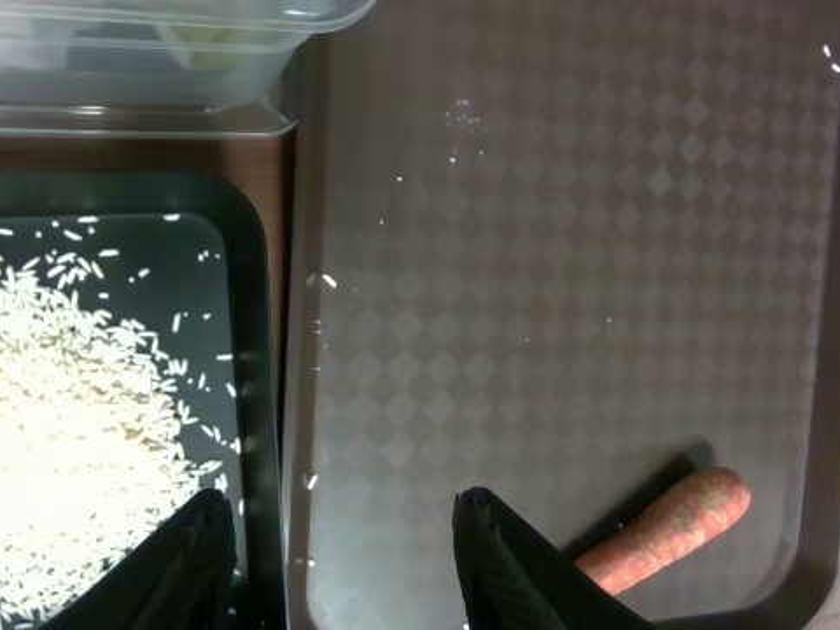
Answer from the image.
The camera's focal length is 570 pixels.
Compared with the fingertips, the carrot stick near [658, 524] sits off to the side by 14.7cm to the right.
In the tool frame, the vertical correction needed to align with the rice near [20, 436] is 5.6cm down.
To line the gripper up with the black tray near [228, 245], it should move 4.2cm to the left and 0.0cm up.
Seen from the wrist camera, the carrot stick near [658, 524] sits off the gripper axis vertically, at 12.6cm down.
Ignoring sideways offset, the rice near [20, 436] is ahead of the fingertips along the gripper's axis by 9.2cm.
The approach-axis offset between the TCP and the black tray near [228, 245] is 13.6cm.
